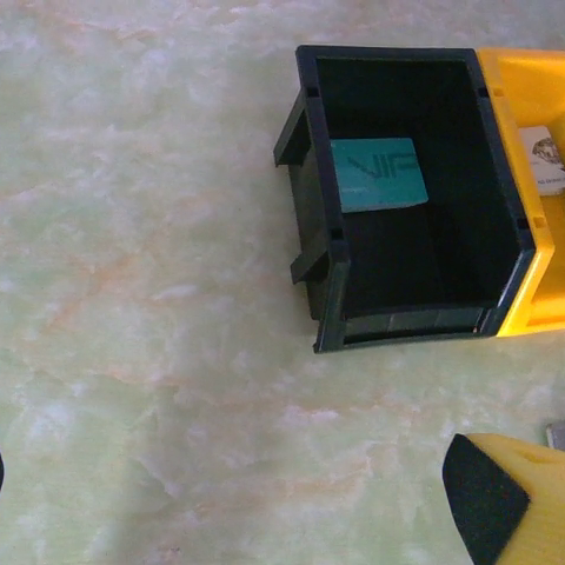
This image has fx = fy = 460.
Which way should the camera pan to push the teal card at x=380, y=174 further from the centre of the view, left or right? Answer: left
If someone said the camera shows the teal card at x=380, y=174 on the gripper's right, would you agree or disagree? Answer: agree
